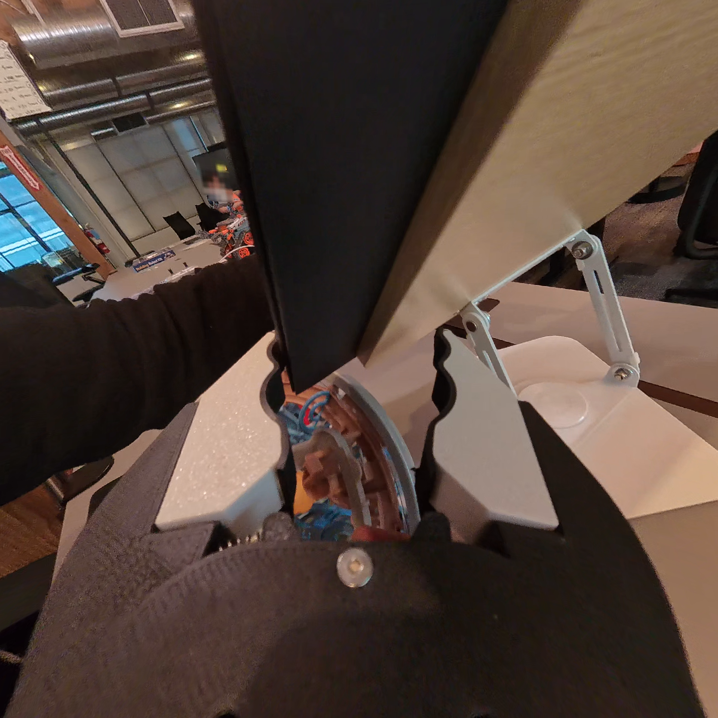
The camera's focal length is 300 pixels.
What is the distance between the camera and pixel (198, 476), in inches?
Approx. 2.7 in

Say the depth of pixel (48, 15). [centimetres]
Approx. 288.1 cm

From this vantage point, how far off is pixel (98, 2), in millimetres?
Approx. 3419 mm

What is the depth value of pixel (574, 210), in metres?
Approx. 0.146 m

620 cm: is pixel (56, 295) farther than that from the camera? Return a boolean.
False

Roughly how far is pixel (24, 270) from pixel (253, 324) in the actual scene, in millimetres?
Approx. 6362 mm

